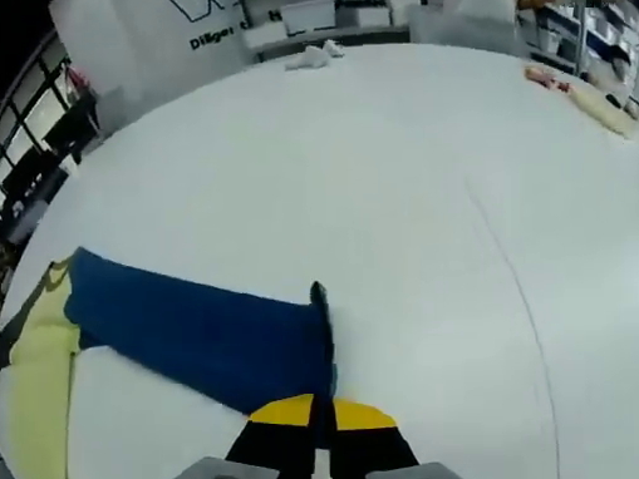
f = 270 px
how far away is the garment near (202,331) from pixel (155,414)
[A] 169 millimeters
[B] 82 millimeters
B

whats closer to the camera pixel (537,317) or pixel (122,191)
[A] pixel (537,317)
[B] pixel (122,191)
A

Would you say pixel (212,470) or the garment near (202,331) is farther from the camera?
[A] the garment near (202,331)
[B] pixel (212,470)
A

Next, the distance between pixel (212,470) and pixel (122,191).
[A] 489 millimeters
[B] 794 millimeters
A

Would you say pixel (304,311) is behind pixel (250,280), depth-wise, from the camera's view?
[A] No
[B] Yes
A

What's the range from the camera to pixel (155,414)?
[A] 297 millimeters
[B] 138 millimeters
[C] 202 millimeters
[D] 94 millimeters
B

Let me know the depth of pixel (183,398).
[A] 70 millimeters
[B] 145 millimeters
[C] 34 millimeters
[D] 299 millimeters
B

